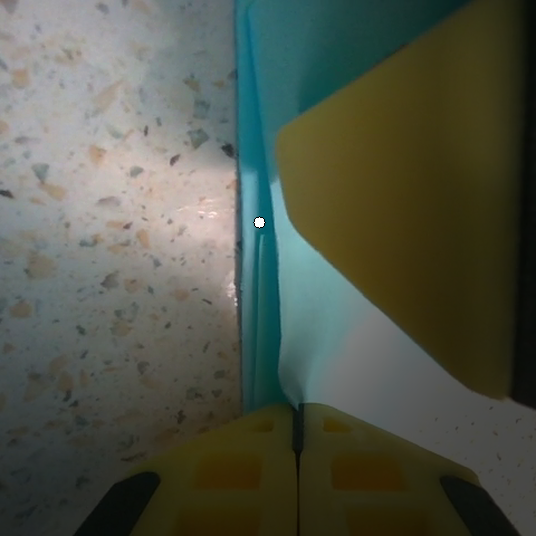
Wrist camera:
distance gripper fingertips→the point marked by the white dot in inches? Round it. 2 inches.
